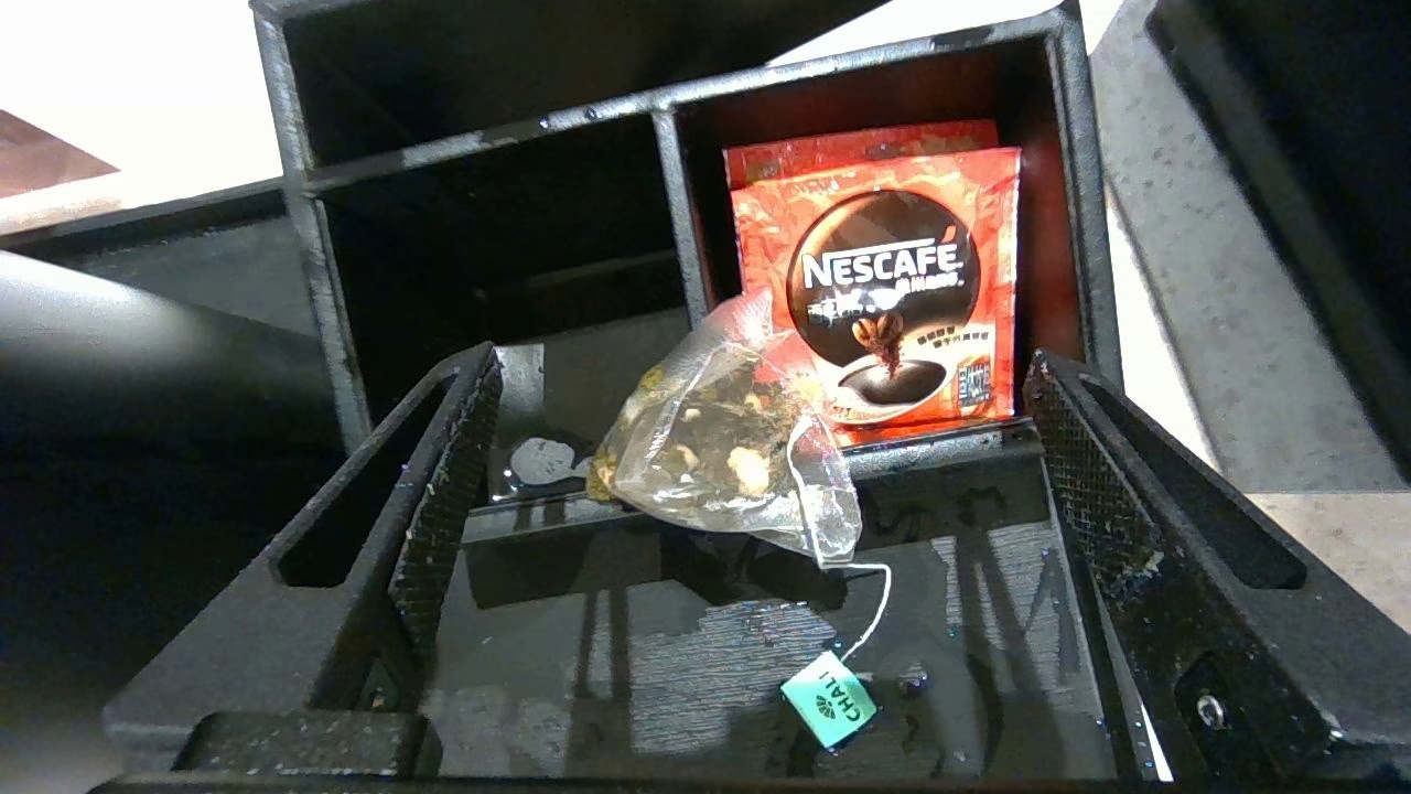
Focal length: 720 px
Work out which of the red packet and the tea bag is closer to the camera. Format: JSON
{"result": "tea bag"}
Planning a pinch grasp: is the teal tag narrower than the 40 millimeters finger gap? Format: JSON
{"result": true}
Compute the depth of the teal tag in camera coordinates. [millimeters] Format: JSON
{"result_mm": 192}
